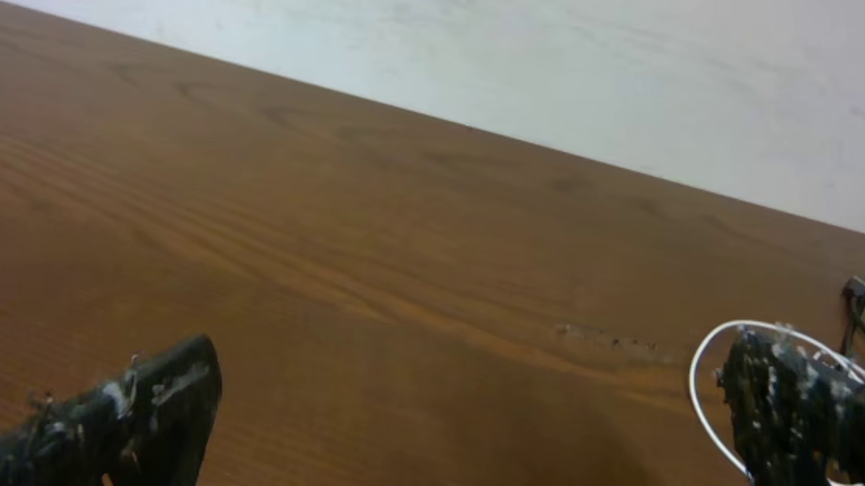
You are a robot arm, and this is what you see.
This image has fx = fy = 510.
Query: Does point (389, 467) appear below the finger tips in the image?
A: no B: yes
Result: B
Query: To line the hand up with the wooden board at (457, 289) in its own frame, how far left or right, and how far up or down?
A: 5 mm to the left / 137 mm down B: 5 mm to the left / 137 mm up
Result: A
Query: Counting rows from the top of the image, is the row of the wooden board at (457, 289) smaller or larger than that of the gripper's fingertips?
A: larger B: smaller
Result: B
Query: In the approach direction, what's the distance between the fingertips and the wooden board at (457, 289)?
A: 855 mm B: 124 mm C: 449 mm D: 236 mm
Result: D
